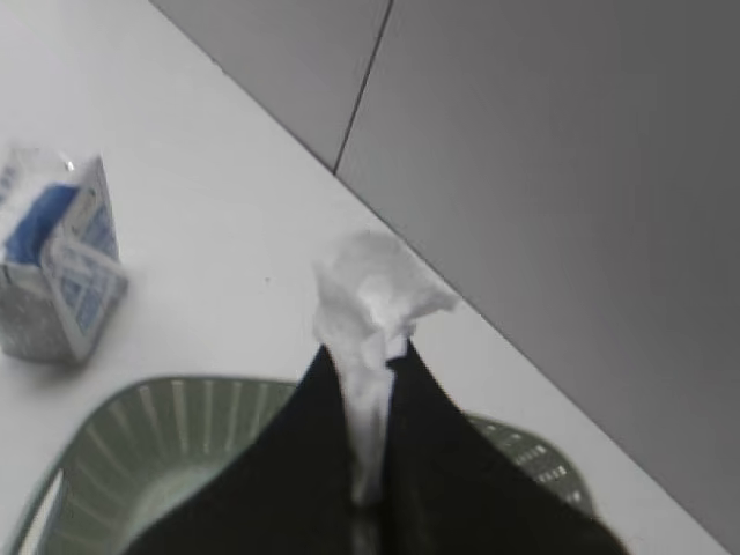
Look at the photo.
Depth-wise, which is further back, the surface at <670, 412> or the sage-green basket @ <149, 405>?
=> the surface at <670, 412>
How far away does the surface at <161, 279> sit from the point where this was shot? Measure in inches.
=> 13.5 inches
Depth of the surface at <371, 34> minus depth of the surface at <138, 448>? Measure in inches.
=> 4.1 inches
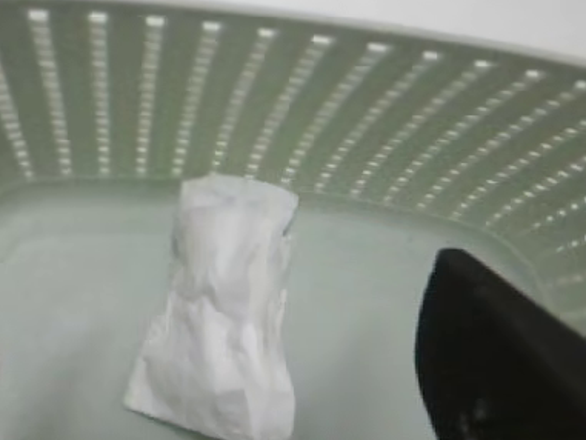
How far away does the basket floor @ <31, 280> sit from the point where this was shot? Measure in inches.
=> 8.1 inches
